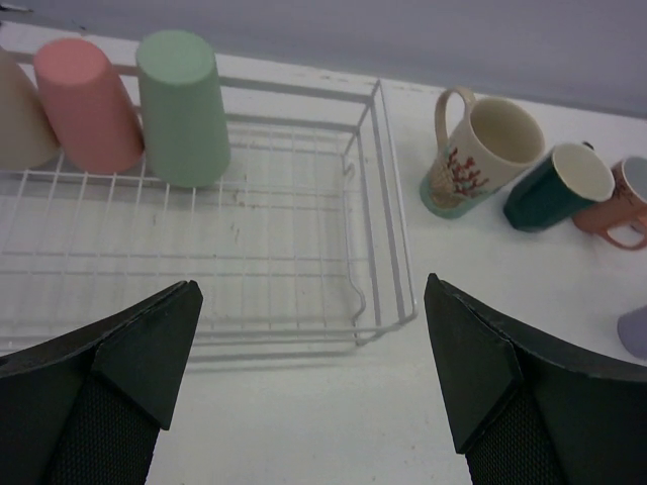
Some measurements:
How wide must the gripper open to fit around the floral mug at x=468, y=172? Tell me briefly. Best guess: 0.108 metres.
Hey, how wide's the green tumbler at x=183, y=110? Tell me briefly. 0.069 metres wide.
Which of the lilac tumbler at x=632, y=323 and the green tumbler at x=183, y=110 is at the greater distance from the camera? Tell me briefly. That's the lilac tumbler.
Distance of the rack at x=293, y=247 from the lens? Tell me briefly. Maybe 0.454 metres.
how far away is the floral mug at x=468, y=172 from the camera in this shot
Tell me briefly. The floral mug at x=468, y=172 sits about 0.434 metres away.
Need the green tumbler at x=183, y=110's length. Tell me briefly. Best guess, 0.142 metres.
